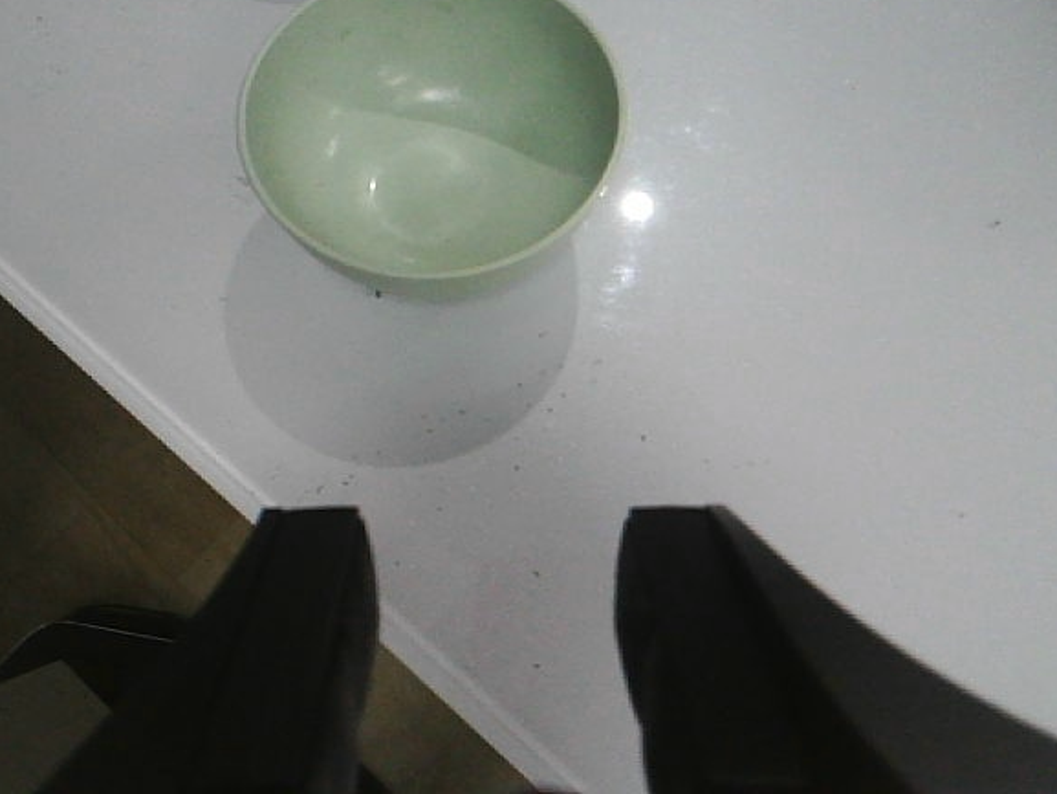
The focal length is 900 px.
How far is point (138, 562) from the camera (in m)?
1.074
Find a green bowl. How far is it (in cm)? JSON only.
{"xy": [429, 114], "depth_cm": 36.2}
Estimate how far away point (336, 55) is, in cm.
33.9
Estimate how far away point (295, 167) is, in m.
0.332
